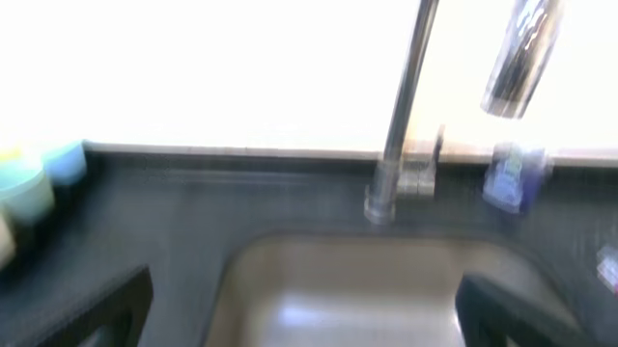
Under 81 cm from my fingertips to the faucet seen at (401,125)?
yes
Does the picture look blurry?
Yes, it's quite blurry
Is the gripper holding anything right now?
Nothing that can be seen
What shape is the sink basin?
It looks like a rectangle with rounded corners.
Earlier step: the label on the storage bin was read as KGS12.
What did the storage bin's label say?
KGS12
